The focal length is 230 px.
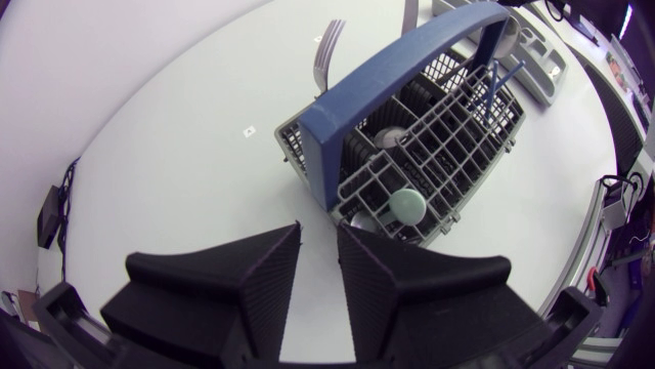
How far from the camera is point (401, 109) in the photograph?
201 mm

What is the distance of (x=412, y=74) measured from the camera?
3.28 inches

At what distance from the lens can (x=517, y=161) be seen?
26.1cm

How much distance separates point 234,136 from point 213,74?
0.183 metres

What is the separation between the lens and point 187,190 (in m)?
0.322

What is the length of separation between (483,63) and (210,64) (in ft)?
1.631

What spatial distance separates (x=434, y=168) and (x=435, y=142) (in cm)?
2.2

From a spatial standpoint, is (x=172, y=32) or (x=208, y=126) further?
(x=172, y=32)

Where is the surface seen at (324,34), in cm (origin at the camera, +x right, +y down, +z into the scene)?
(0.6, -11.1, 17.2)

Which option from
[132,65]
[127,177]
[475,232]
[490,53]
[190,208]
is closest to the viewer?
[490,53]

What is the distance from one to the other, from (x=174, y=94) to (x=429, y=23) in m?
0.502

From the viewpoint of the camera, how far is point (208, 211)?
0.997ft

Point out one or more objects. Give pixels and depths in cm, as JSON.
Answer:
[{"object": "blue handle", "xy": [410, 67], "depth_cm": 8.1}]

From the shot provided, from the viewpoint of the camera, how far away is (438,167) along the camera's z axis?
0.152 m

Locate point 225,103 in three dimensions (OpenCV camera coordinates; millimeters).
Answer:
(-163, -114, 378)

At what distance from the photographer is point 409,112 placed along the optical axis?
0.193 metres

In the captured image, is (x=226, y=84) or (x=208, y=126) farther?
(x=226, y=84)

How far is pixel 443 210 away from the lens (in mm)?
147
